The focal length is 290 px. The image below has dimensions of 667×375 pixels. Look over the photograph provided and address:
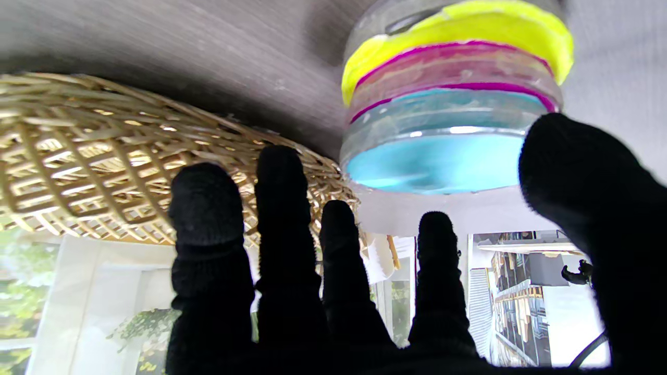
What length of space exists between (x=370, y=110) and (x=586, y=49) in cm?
10.1

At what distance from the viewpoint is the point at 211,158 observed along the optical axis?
0.491ft

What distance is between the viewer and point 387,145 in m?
0.095

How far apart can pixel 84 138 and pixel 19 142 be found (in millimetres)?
23

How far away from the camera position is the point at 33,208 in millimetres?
109

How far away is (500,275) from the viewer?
10.267ft

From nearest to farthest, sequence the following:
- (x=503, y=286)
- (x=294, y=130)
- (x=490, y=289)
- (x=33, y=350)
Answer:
1. (x=294, y=130)
2. (x=33, y=350)
3. (x=490, y=289)
4. (x=503, y=286)

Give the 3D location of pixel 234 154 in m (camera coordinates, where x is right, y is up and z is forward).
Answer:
(-0.061, 0.018, 0.165)

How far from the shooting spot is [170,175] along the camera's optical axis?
13.9 cm

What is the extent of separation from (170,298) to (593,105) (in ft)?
2.102

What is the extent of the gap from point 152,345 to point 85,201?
516 mm

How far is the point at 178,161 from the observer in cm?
14.4

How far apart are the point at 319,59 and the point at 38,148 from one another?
126 millimetres

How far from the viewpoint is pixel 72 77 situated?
0.459 feet

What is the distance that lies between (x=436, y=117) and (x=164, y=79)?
0.459 ft

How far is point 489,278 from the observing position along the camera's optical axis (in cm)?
274.3

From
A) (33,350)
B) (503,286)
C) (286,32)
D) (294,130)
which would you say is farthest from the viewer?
(503,286)

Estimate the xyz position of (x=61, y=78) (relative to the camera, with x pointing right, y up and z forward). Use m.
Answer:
(-0.138, 0.053, 0.139)

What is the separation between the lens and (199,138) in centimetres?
15.5

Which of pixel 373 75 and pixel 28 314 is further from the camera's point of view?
pixel 28 314

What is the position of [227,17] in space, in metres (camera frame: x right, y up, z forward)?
(-0.044, 0.065, 0.110)

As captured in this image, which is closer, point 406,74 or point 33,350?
point 406,74

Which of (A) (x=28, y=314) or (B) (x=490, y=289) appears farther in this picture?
(B) (x=490, y=289)
